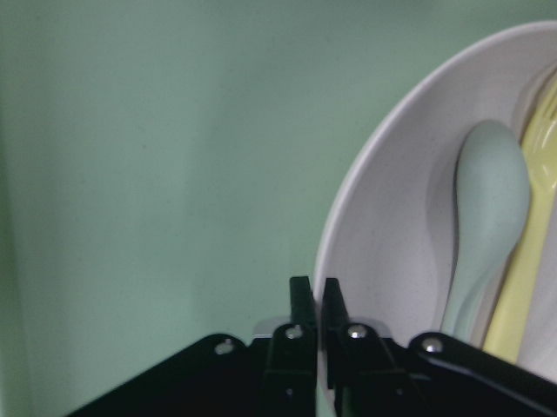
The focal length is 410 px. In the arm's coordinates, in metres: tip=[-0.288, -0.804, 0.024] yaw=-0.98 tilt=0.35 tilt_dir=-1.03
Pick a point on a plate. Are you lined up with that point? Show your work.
Plate: pixel (384, 226)
Spot straight below the gripper: (315, 305)
Error right in the image ≈ 0.028 m
Error up in the image ≈ 0.029 m
Image right, in the arm's axes = (cos(yaw), sin(yaw)) = (cos(-0.98), sin(-0.98)) = (0.557, -0.830)
Image up, in the arm's axes = (-sin(yaw), cos(yaw)) = (0.830, 0.557)
Move = error right × image right + error up × image up = 0.028 × (0.557, -0.830) + 0.029 × (0.830, 0.557) = (0.040, -0.007) m
Target = tip + move = (-0.288, -0.804) + (0.040, -0.007) = (-0.248, -0.811) m
Distance to move = √(0.040² + (-0.007)²) = 0.041 m
Lined up (within 0.02 m)? 0.041 ≥ 0.02, so no
